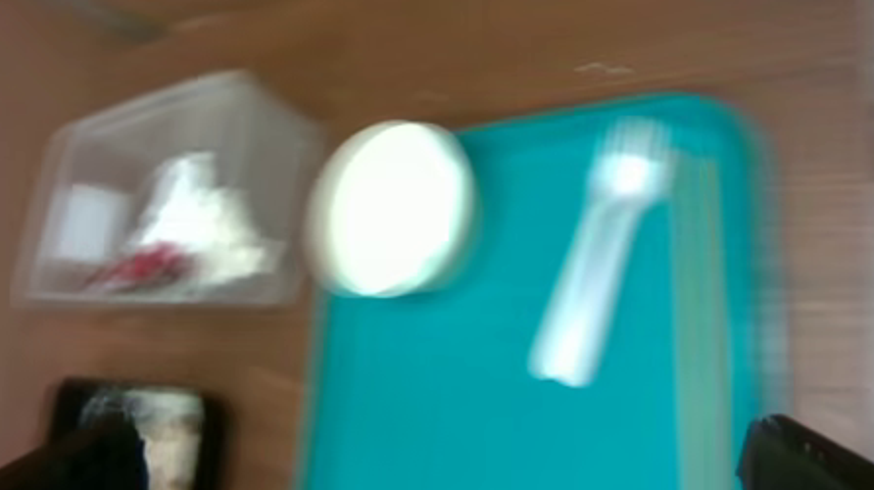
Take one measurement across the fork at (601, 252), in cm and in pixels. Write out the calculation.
True size ≈ 16.5 cm
Opposite edges: (554, 379), (651, 120)
Size in pixels = √((651 − 554)² + (379 − 120)²) = 277 px
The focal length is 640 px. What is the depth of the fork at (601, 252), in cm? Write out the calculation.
Distance from the camera = focal length × true size / size in pixels = 640 × 16.5 / 277 = 38.1 cm
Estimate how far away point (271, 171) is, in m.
0.520
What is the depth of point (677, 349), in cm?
33.6
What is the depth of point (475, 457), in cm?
39.0
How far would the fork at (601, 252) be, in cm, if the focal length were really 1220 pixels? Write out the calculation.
Distance from the camera = focal length × true size / size in pixels = 1220 × 16.5 / 277 = 72.7 cm
